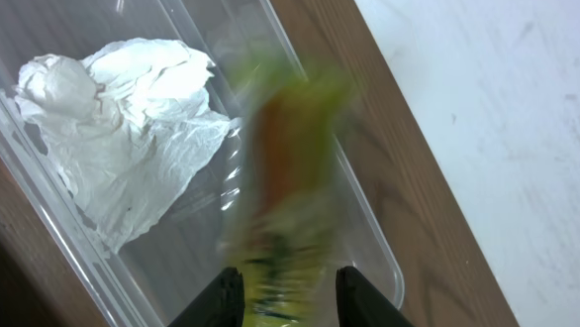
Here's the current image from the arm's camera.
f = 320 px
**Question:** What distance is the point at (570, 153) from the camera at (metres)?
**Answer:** Roughly 0.283 m

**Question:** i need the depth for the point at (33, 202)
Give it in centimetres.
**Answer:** Roughly 18.9 cm

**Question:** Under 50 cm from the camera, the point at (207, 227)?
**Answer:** Yes

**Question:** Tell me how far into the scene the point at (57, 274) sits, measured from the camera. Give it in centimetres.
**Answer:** Roughly 18.9 cm

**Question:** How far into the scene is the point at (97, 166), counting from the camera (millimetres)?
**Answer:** Roughly 186 mm

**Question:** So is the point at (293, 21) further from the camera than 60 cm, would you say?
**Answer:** No

